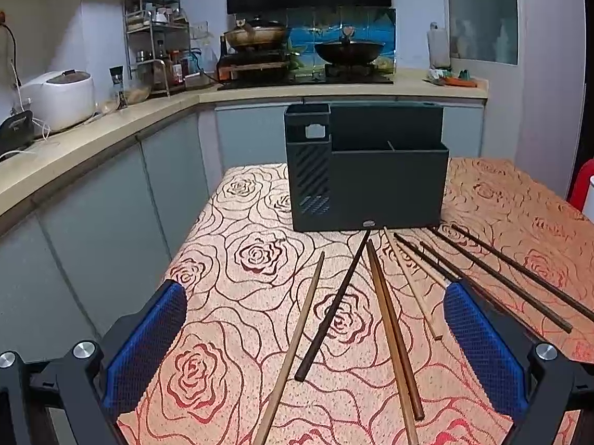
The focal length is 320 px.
breadth of the dark utensil holder - 8.2 inches
lens-to-pale chopstick at (x=395, y=248) distance - 15.4 inches
